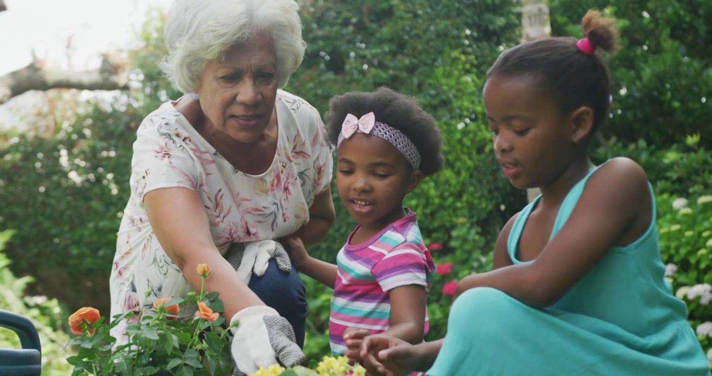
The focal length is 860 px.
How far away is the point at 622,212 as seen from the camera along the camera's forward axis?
2160 mm

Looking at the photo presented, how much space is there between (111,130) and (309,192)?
4.03 m

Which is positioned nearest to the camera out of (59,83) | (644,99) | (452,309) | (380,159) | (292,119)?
(452,309)

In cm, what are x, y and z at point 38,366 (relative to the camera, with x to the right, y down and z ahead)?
(-70, 40, 191)

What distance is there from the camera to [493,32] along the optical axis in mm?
6934

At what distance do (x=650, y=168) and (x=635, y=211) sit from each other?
12.8ft

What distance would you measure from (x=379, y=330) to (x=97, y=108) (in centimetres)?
506

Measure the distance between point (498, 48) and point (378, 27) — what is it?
938 millimetres

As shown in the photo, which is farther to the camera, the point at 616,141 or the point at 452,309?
the point at 616,141

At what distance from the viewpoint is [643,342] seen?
85.6 inches

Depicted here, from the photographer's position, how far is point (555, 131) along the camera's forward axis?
230 cm

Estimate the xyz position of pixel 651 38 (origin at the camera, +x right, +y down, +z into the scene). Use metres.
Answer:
(2.21, -1.12, 6.44)

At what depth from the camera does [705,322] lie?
4.53 metres

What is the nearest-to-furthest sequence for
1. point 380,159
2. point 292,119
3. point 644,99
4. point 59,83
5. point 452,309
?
point 452,309 → point 380,159 → point 292,119 → point 644,99 → point 59,83

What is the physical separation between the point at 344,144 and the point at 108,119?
185 inches

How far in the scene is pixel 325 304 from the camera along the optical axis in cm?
559

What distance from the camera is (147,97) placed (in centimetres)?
699

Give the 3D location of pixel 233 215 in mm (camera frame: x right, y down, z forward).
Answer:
(-444, 99, 3123)

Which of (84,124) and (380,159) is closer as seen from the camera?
(380,159)

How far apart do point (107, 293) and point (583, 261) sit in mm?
5884

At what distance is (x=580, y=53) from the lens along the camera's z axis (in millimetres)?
2371

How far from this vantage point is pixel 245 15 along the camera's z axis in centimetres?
288

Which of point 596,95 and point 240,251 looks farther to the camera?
point 240,251
